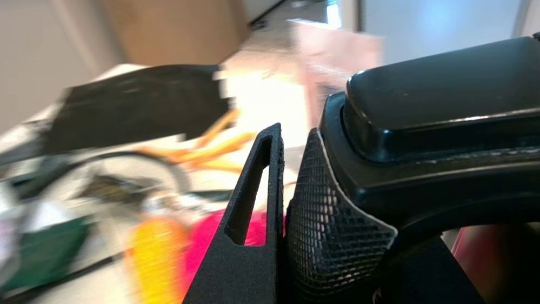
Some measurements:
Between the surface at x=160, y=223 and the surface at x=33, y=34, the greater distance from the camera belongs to the surface at x=33, y=34.
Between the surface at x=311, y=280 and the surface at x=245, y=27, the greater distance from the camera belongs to the surface at x=245, y=27.
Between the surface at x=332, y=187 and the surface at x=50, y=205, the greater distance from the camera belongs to the surface at x=50, y=205.
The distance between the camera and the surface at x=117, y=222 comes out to 15 inches.
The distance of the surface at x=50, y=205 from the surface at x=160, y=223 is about 7 inches.
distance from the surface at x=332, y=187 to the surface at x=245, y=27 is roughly 121 inches
